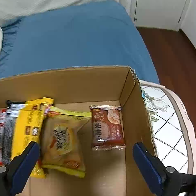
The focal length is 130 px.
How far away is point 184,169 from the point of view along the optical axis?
21.2 centimetres

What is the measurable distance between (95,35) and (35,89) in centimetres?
78.0

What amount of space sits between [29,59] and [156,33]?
5.665 feet

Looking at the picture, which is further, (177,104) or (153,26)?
(153,26)

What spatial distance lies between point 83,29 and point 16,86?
855 millimetres

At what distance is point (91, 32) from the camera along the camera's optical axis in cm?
86.2

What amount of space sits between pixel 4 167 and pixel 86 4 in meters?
1.47

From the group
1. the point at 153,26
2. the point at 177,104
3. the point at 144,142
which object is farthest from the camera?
the point at 153,26

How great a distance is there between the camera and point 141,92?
17.9 centimetres

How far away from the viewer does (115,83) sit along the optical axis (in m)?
0.23

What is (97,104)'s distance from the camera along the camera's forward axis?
27.8 centimetres

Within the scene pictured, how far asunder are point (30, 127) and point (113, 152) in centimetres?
16.9

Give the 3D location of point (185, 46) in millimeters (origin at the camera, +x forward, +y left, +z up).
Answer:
(1493, -1375, 826)

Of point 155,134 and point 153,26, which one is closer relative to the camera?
point 155,134

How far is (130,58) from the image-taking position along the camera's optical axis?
747mm

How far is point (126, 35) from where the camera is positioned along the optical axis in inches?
33.44

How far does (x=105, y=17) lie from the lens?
949mm

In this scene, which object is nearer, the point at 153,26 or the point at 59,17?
the point at 59,17

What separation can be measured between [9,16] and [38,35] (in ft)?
2.28

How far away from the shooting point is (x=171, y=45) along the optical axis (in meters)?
1.48

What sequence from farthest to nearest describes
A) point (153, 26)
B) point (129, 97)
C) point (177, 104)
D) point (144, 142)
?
1. point (153, 26)
2. point (177, 104)
3. point (129, 97)
4. point (144, 142)

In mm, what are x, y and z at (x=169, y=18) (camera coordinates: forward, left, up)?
(1448, -1143, 1259)

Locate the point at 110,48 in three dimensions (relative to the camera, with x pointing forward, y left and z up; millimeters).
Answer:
(788, -90, 331)
